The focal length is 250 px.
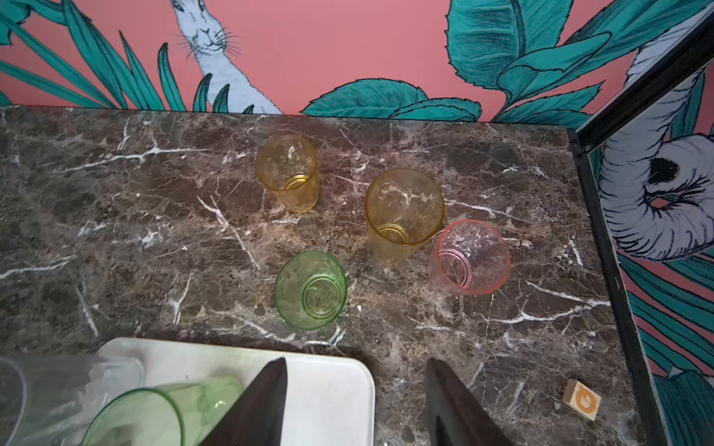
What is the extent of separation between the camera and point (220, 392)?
277mm

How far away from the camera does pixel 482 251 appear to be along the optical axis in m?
0.339

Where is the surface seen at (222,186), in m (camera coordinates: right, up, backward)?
(-0.224, 0.069, -0.429)

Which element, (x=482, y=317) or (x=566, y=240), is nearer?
(x=482, y=317)

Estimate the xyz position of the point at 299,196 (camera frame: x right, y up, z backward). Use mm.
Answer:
(-73, 42, -342)

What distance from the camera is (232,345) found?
13.76 inches

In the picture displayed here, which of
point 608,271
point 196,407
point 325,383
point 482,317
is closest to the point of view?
point 196,407

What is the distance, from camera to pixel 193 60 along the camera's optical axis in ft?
1.327

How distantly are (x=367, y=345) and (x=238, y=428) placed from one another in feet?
1.002

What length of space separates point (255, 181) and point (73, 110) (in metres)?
0.403

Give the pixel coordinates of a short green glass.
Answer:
(311, 288)

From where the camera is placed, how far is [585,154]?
0.488 m

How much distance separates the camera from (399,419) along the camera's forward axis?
318 millimetres

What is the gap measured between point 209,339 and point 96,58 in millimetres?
463

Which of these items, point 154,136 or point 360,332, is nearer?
point 360,332

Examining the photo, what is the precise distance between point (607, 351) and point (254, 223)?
1.751ft

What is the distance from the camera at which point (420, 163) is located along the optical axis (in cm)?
43.5

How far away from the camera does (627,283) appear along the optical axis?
406mm
